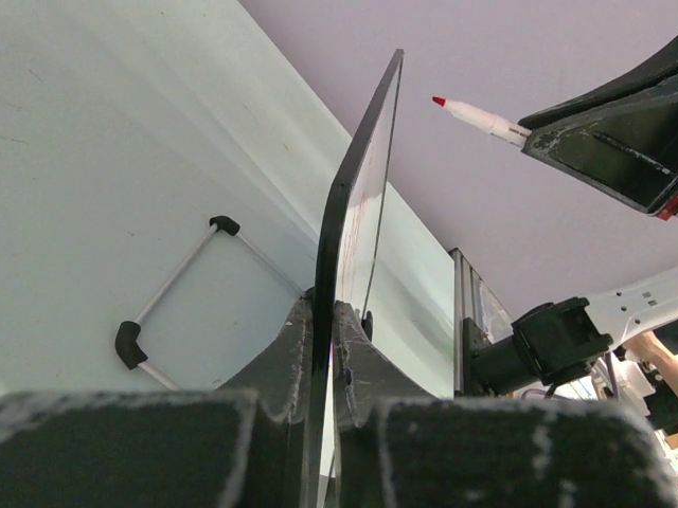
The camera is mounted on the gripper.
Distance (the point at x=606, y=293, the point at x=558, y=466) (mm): 568
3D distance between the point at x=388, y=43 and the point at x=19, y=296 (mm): 649
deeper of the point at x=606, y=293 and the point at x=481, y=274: point at x=481, y=274
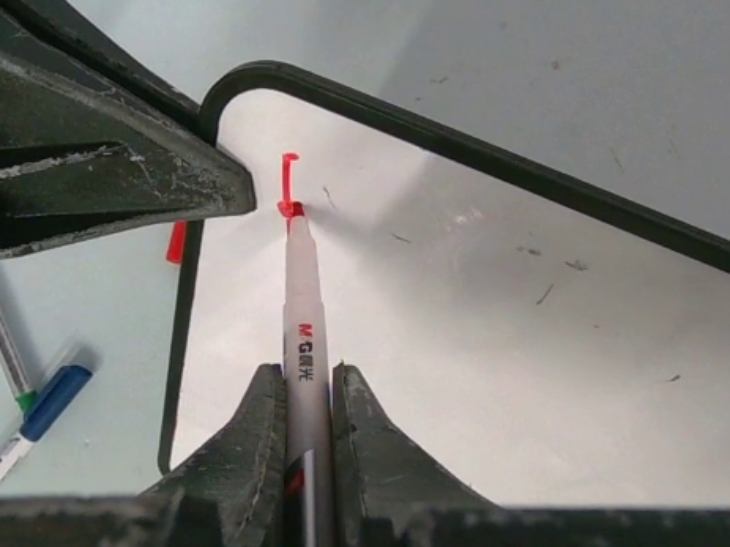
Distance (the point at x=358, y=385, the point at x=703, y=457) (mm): 125
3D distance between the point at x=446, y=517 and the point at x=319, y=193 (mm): 151
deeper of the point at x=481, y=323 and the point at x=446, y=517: point at x=481, y=323
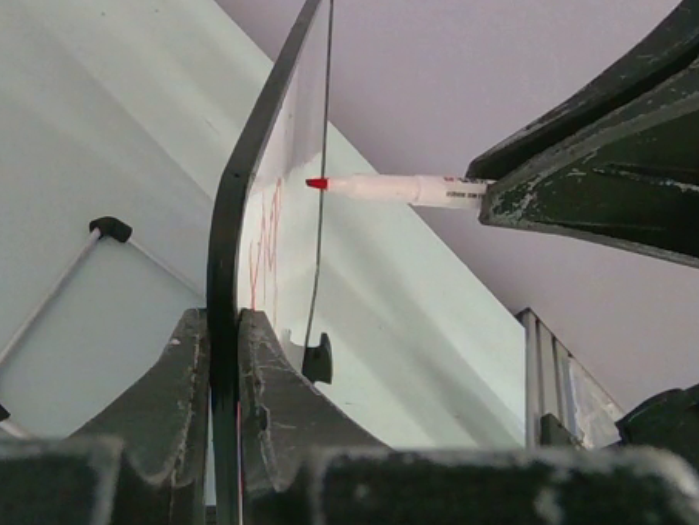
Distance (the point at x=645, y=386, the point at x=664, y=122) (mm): 733
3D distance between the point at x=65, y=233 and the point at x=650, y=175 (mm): 275
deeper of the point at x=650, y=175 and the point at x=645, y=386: point at x=645, y=386
